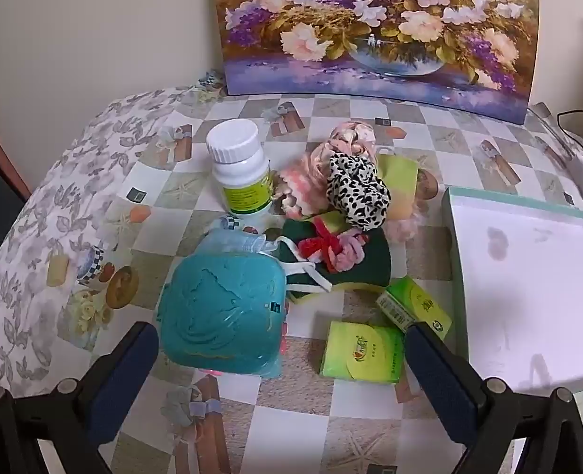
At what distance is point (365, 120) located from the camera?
1.372 feet

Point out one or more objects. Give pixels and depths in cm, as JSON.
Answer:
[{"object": "dark green cloth", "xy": [359, 269], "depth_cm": 24.7}, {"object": "white pill bottle", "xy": [240, 172], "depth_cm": 26.7}, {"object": "leopard-print scrunchie", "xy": [357, 193], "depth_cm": 23.3}, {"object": "teal soft pack", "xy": [221, 311], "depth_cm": 17.2}, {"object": "flower painting", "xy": [376, 2], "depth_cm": 34.3}, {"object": "yellow-green cloth", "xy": [399, 181], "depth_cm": 30.0}]

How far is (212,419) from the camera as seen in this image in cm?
20.6

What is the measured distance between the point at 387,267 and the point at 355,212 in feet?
0.204

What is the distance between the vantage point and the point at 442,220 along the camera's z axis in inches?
11.90

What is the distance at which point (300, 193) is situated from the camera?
0.978ft

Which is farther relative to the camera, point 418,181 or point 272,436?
point 418,181

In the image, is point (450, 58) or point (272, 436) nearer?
point (272, 436)

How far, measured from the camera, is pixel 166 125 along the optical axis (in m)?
0.429

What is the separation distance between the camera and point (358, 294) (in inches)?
10.44

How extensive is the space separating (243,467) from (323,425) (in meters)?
0.076

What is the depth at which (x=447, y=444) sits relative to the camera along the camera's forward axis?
172mm

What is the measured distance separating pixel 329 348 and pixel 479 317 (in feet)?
0.507

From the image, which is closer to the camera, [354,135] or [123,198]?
[354,135]

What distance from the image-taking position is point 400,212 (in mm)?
279

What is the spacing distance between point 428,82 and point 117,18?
68.5cm

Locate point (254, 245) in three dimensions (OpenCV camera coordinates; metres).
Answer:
(-0.034, 0.008, 0.263)

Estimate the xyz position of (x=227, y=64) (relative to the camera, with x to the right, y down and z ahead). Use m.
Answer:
(-0.116, -0.324, 0.464)
